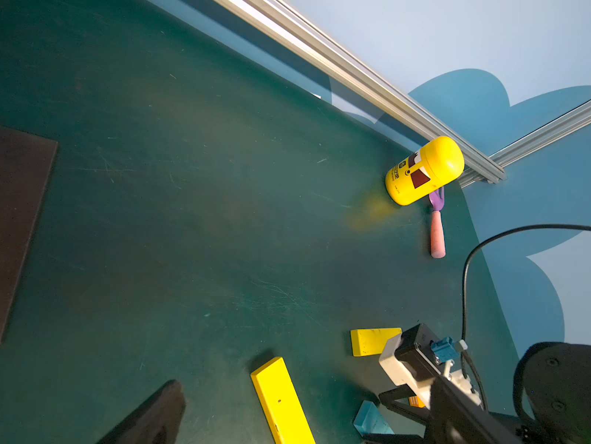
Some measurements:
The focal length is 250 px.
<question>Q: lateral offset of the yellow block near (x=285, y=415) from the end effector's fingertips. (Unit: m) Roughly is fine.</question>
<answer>Left: 0.02 metres.</answer>
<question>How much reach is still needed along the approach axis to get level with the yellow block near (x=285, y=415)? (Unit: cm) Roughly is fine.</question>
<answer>Roughly 7 centimetres.</answer>
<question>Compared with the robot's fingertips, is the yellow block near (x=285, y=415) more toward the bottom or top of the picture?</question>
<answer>Bottom.</answer>
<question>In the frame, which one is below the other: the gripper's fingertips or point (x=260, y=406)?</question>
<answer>Point (x=260, y=406).</answer>
